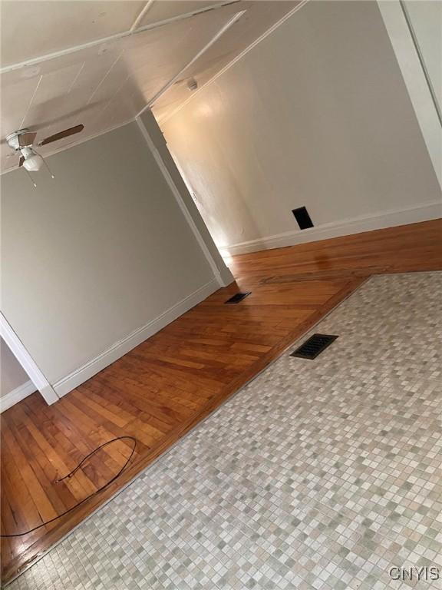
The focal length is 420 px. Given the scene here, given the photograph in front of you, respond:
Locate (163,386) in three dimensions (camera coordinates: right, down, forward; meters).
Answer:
(-0.46, 0.73, 3.38)

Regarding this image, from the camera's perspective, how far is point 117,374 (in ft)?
13.7

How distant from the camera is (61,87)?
255cm

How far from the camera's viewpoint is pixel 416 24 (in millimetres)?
1358

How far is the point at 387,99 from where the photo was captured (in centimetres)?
358

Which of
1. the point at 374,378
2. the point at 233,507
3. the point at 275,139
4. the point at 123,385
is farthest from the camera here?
the point at 275,139

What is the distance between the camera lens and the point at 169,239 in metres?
4.99

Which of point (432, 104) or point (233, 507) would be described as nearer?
point (432, 104)

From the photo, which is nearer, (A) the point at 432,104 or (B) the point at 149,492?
(A) the point at 432,104

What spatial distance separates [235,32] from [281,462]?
3340mm

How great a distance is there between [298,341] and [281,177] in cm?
277

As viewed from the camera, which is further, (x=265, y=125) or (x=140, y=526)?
(x=265, y=125)

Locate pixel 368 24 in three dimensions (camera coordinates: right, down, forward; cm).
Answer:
(118, -215, 337)

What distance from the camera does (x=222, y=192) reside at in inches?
245

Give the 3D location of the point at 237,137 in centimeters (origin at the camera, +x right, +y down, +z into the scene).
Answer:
(21, -198, 532)

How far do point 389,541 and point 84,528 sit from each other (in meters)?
1.53

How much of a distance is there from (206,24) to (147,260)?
256cm

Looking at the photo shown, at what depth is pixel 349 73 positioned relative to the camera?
371cm

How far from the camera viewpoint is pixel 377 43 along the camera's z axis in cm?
340

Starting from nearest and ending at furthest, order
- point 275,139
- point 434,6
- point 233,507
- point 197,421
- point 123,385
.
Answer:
point 434,6 → point 233,507 → point 197,421 → point 123,385 → point 275,139

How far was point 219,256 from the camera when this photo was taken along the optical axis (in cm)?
523

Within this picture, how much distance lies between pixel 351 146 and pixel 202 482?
11.1 ft

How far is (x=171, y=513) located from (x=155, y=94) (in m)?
3.62
